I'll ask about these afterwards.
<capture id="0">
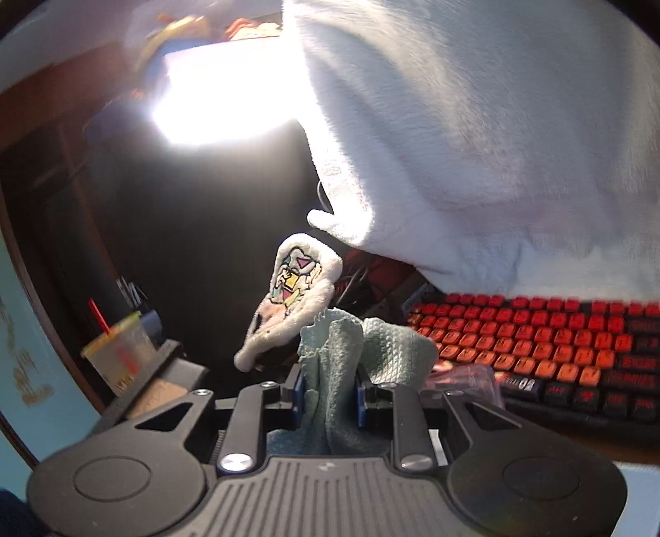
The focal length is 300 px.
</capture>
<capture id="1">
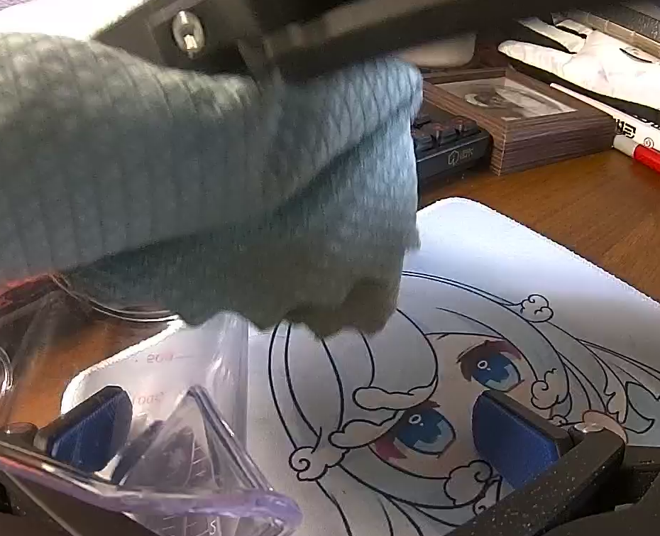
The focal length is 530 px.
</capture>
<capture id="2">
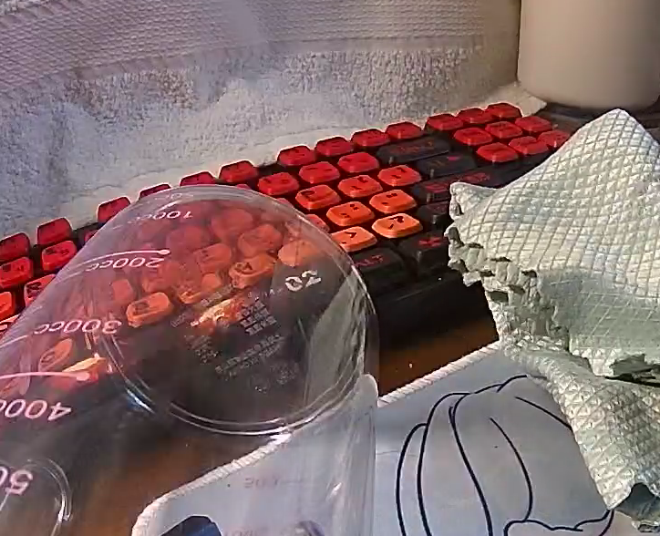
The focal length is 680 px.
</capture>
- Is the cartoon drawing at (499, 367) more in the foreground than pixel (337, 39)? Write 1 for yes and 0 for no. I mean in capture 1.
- 0
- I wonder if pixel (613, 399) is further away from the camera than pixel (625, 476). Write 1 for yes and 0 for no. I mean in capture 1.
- 1
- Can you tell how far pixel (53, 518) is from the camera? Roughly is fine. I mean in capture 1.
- Roughly 6 cm.
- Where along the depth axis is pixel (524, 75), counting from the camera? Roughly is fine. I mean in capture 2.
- 36 cm or so.
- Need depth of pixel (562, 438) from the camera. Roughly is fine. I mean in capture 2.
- Pixel (562, 438) sits about 17 cm away.
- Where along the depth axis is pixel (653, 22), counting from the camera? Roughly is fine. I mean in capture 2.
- The camera is 32 cm from pixel (653, 22).
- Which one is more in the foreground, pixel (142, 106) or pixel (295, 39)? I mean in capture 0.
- Pixel (295, 39) is closest.
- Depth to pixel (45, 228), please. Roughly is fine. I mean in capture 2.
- That's 24 cm.
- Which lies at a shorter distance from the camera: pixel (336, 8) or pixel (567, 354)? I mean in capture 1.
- The nearer one is pixel (336, 8).
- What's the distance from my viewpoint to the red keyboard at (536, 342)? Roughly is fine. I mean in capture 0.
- About 20 cm.
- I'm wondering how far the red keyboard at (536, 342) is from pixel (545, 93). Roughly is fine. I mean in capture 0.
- It's about 20 cm.
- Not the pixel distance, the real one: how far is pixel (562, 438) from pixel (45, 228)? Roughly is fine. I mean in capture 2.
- roughly 19 cm
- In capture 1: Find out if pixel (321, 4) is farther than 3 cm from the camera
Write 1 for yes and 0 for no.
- 1
